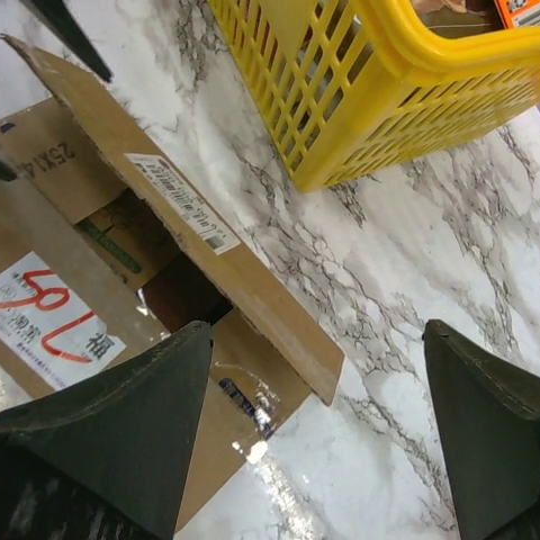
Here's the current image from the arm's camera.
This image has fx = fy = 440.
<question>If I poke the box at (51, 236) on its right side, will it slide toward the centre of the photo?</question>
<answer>no</answer>
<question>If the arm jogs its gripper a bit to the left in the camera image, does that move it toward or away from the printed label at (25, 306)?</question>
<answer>toward</answer>
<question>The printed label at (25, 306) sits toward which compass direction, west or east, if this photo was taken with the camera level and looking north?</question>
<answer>west</answer>
